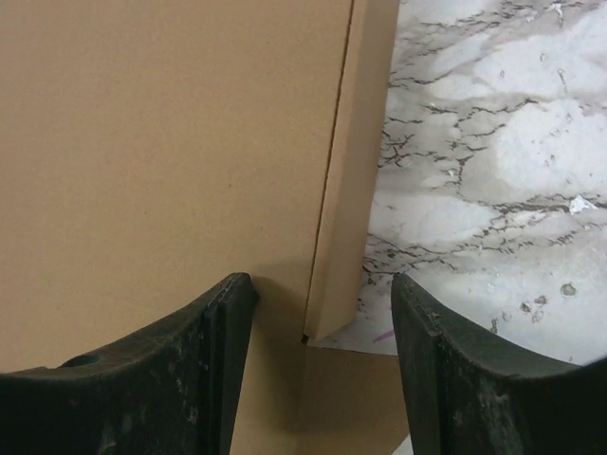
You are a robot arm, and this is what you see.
- Give the distance from the end effector fingertips to the cardboard at pixel (156, 128). Answer in centimeters. Tell me briefly.
- approx 9.2cm
